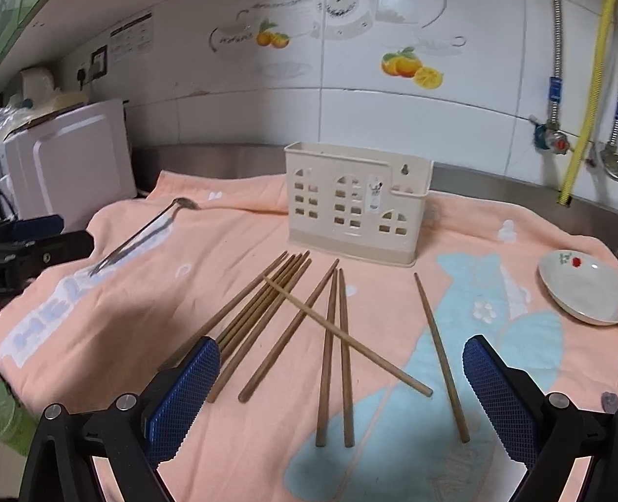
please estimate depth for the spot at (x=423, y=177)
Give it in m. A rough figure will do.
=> 0.38 metres, roughly.
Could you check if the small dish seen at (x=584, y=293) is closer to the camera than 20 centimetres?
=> Nope
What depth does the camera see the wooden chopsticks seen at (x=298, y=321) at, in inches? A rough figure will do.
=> About 12 inches.
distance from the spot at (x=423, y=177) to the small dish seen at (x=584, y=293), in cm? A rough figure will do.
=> I get 31 centimetres.
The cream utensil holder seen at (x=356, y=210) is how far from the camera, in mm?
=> It's about 382 millimetres away.
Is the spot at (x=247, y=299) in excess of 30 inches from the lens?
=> Nope
